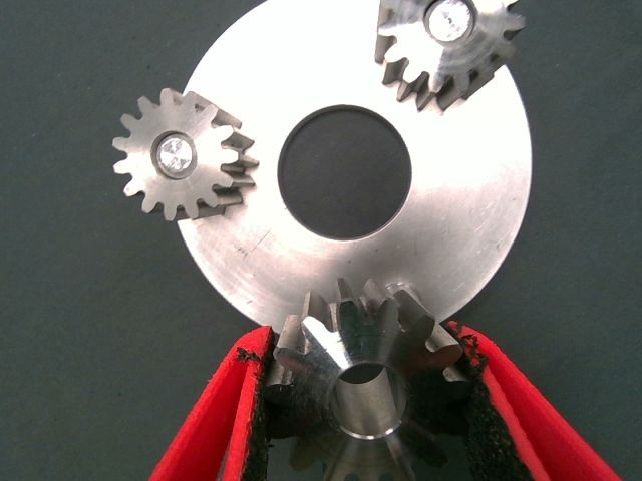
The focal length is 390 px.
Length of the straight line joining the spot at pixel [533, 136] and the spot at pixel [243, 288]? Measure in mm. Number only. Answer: 126
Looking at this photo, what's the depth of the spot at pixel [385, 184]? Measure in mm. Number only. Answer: 150
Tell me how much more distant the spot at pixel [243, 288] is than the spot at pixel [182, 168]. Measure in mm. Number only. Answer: 30
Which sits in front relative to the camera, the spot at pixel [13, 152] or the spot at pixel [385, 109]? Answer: spot at pixel [385, 109]
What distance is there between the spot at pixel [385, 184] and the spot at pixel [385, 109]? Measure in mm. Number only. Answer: 28
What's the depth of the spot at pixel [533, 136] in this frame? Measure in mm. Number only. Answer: 144
